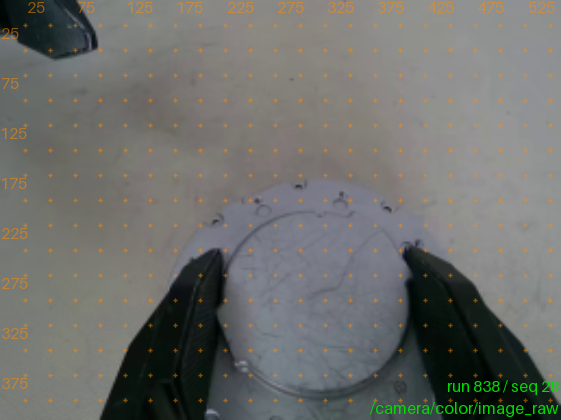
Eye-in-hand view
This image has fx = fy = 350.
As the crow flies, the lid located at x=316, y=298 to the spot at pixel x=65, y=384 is 96 mm.
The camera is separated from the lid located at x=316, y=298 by 92 mm.
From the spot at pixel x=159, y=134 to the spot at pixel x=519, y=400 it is 182 mm.
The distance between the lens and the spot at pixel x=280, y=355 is 85 mm.
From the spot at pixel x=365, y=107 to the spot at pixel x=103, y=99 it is 156 mm.
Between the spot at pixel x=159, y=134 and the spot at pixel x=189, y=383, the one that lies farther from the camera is the spot at pixel x=159, y=134.
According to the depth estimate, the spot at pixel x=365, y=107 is 187 mm from the camera.
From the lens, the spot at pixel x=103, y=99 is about 208 mm away.
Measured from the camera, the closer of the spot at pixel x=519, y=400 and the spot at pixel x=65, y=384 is the spot at pixel x=519, y=400.
